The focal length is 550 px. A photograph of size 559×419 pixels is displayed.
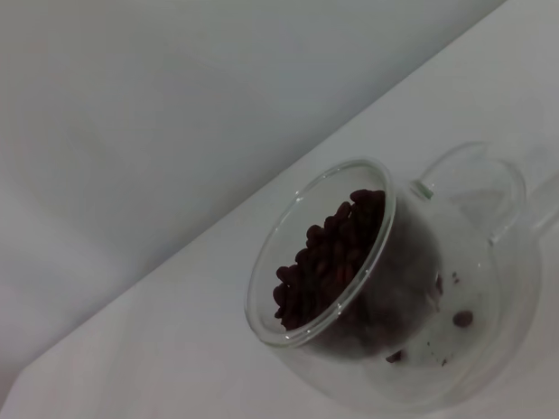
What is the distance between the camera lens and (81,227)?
576mm

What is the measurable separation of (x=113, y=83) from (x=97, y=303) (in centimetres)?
32.5

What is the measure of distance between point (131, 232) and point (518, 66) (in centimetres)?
41.0

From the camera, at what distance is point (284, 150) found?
0.48m

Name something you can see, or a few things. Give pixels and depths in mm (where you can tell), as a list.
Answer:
- coffee beans [329,253]: 235 mm
- glass [396,294]

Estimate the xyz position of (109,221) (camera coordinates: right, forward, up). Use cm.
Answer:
(-17.4, 56.6, -1.3)

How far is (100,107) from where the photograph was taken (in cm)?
46.5

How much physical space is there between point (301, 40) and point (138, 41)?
0.12 m

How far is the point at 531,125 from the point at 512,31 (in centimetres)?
8.6

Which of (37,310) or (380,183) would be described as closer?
(380,183)

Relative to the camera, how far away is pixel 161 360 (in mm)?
448

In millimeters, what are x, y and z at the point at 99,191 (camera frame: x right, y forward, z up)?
(-175, 537, 17)

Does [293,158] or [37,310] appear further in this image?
[37,310]

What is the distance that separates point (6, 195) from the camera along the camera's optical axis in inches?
21.62

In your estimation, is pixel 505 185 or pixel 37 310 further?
pixel 37 310

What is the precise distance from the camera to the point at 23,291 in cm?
66.5

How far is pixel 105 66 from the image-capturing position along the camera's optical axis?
0.44 metres

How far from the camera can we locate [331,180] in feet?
0.78
